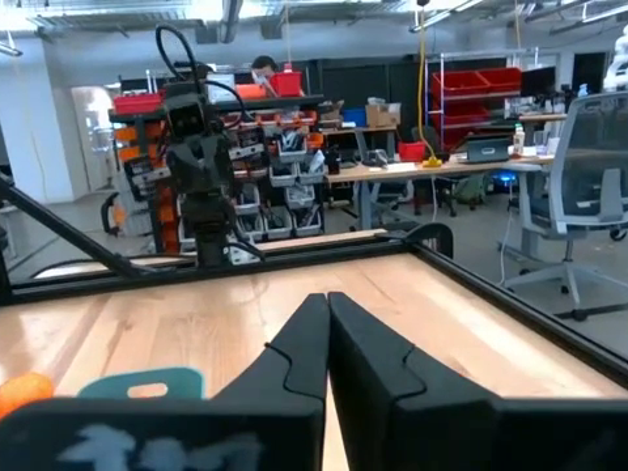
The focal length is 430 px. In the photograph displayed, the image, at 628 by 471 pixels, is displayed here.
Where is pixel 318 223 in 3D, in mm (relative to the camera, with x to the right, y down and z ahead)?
(21, -70, 2389)

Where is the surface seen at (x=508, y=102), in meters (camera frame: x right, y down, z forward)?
(1.721, -1.183, 3.882)

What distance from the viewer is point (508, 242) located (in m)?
3.03

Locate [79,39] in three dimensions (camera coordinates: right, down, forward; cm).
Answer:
(-254.8, -212.2, 437.5)

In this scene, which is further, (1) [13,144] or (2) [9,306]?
(1) [13,144]

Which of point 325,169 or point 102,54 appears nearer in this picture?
point 325,169

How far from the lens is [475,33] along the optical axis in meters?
4.91

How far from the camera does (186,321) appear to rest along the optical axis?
1.887ft

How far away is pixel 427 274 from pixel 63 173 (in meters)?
4.95

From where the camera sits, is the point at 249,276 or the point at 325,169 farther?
the point at 325,169

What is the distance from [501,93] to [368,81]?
3.911ft

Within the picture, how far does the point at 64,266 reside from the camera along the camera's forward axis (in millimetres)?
786

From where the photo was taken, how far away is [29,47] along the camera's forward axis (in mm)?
4239

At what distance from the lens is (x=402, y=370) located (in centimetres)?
6.5

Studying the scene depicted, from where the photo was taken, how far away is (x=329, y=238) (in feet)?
2.84

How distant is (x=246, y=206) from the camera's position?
2.24 metres

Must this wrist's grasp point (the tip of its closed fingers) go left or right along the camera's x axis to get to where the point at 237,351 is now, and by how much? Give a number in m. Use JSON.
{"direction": "left", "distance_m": 0.093}

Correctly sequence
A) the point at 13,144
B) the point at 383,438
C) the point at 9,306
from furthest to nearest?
the point at 13,144, the point at 9,306, the point at 383,438

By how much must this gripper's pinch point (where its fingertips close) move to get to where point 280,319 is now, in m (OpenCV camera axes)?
(-0.048, 0.094, 0.455)

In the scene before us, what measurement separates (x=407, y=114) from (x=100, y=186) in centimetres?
355.9

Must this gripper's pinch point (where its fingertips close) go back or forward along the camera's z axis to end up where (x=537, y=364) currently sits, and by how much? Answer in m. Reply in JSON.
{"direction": "forward", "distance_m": 0.324}

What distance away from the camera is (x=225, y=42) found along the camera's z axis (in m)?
4.54

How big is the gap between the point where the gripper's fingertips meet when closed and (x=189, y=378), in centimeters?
28.0

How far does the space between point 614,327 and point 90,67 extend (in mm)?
5077

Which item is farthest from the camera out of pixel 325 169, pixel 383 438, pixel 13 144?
pixel 13 144

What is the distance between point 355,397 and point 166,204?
99.90 inches

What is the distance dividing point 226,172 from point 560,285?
2.46 meters
